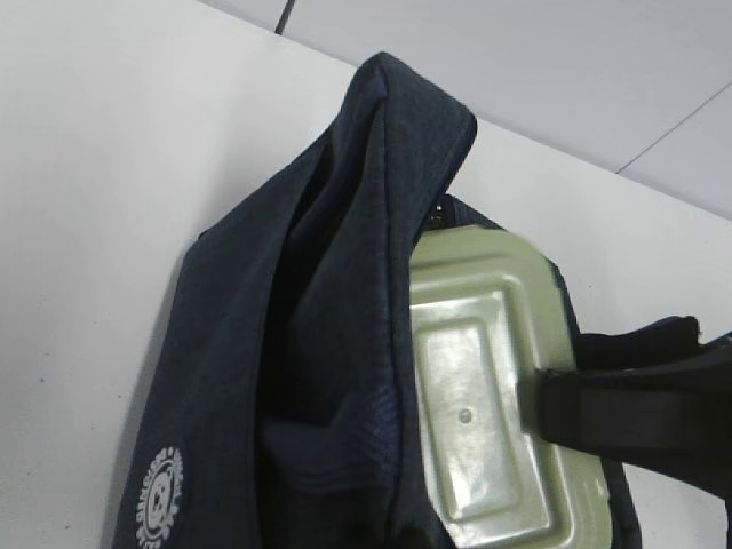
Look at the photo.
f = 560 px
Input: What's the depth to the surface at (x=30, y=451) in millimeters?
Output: 282 mm.
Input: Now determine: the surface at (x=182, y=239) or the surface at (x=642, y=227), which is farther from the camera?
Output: The surface at (x=642, y=227).
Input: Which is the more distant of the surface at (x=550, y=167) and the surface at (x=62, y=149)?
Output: The surface at (x=550, y=167).
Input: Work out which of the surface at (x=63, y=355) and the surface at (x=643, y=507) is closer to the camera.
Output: The surface at (x=63, y=355).
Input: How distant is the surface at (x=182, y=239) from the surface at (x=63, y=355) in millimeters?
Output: 92 mm.
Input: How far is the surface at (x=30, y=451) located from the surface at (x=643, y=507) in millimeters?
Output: 384 mm.
